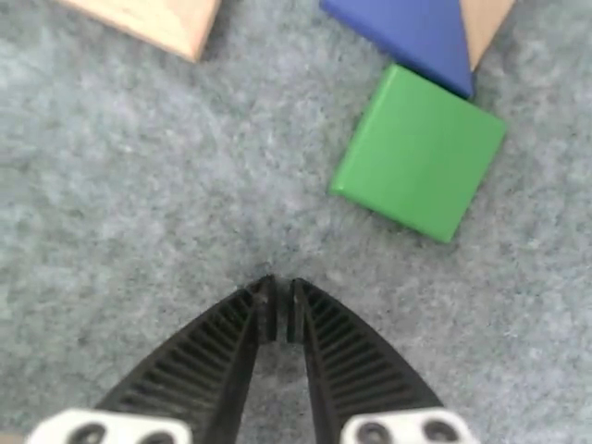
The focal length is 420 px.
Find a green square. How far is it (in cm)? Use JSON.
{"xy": [422, 150], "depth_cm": 11.0}
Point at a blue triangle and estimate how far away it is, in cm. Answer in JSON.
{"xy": [420, 32], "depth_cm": 10.6}
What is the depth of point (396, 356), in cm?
9.2
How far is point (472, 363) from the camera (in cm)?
13.7
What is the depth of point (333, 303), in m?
0.109
